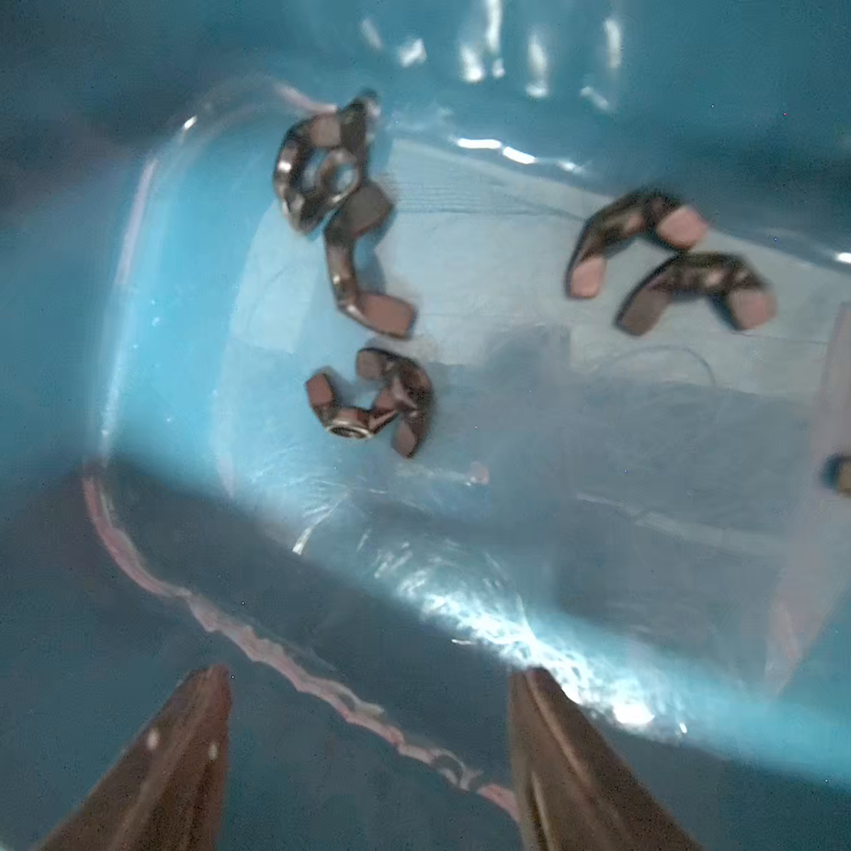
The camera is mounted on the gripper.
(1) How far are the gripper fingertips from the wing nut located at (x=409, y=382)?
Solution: 2.6 in
